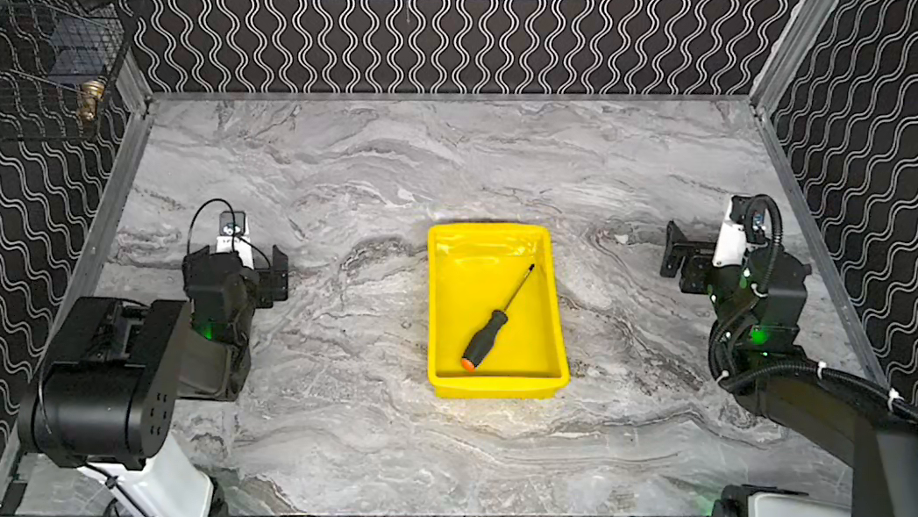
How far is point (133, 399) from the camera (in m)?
0.473
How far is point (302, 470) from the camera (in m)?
0.827
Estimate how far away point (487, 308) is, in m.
0.949
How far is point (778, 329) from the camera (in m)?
0.692
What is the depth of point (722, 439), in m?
0.849
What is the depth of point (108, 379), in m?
0.489
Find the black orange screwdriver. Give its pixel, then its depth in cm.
(480, 346), 90.1 cm
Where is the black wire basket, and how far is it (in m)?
(44, 56), 0.953 m
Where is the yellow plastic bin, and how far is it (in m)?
(494, 322), 0.933 m
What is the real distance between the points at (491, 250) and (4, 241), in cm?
68.0
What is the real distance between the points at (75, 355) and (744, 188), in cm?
103.3
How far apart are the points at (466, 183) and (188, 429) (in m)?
0.554
